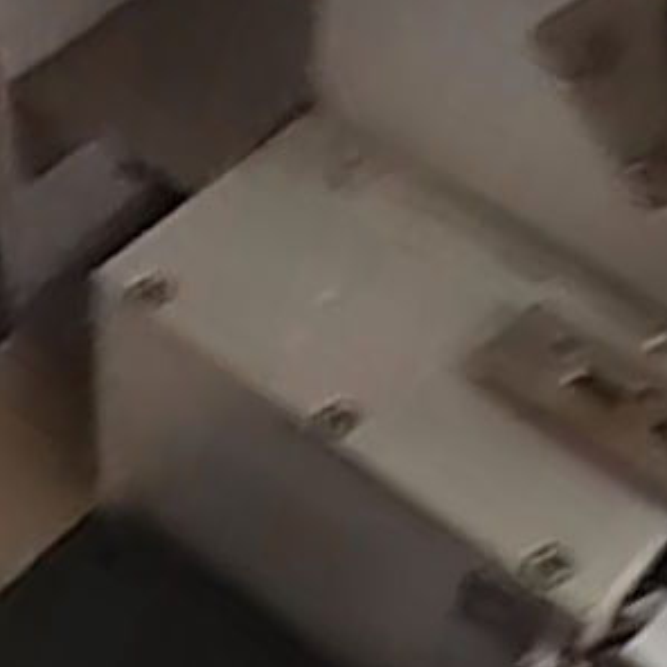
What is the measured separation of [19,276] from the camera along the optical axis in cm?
70.1

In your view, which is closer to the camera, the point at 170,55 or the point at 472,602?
the point at 472,602

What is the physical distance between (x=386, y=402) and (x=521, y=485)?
4.9cm

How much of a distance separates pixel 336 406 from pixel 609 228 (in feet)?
0.371

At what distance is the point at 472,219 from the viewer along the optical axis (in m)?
0.561

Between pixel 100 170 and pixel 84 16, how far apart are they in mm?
65

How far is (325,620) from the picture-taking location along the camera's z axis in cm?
55.2

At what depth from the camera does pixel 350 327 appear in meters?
0.520

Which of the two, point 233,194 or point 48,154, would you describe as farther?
point 48,154

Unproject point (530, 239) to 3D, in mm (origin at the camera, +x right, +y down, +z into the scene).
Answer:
(68, -32, 557)

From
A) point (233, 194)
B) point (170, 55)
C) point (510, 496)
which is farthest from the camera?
point (170, 55)

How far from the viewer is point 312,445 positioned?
498 millimetres

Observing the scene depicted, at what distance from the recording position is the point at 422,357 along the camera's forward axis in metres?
0.515

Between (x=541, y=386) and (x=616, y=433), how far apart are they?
2.7cm

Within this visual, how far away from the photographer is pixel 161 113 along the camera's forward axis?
0.619 m

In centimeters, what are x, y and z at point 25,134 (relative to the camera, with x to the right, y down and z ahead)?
(-12.4, -8.0, 63.4)

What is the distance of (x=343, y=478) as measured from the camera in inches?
19.50

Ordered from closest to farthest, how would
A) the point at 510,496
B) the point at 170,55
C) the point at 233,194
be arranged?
the point at 510,496, the point at 233,194, the point at 170,55

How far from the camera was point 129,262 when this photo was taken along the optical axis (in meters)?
0.526

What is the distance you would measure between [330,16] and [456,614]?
207 mm

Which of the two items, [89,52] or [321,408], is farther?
[89,52]

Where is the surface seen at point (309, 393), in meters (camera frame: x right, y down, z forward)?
(-0.008, 0.019, 0.502)

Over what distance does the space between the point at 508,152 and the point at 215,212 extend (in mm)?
100
